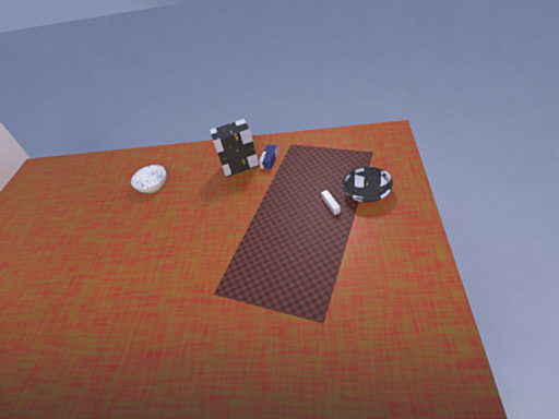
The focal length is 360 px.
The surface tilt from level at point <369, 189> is 1°.
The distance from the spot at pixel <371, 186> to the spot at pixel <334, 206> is 10.3 cm.
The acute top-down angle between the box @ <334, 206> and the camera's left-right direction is 68°.
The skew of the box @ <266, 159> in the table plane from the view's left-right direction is 74°.
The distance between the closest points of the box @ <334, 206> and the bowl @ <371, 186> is 2.6 cm.
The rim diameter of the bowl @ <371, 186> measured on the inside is 9.0 cm.
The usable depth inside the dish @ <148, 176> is 2.0 cm.
